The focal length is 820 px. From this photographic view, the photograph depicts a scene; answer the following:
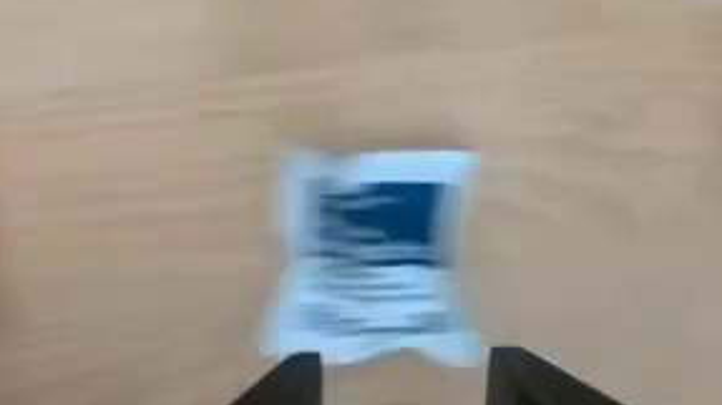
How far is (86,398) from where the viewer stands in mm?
177

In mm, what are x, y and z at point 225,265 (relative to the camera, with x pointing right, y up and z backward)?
(-30, -14, -176)

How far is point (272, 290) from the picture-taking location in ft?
0.585

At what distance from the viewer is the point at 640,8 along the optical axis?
0.180m

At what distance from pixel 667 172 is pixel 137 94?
11.9 centimetres

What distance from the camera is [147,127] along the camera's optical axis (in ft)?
0.548

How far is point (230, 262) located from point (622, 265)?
0.091 meters

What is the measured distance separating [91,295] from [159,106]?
0.043 m

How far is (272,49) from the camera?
168mm

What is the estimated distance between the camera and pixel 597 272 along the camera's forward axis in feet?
0.629

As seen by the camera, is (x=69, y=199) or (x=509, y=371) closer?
(x=509, y=371)

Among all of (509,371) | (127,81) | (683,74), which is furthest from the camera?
(683,74)

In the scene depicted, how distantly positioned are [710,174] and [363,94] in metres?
0.083

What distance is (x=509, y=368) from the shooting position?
0.097 m

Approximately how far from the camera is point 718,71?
0.610 ft

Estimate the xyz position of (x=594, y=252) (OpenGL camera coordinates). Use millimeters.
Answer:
(54, -12, -191)

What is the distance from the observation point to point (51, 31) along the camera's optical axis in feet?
0.527

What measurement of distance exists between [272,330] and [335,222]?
2.8cm

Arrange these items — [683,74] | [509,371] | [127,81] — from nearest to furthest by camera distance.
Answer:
[509,371], [127,81], [683,74]

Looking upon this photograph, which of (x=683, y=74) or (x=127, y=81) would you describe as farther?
(x=683, y=74)

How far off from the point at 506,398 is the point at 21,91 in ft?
0.387

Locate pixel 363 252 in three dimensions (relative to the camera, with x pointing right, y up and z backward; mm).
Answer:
(0, -11, -179)

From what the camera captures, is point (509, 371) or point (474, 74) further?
point (474, 74)
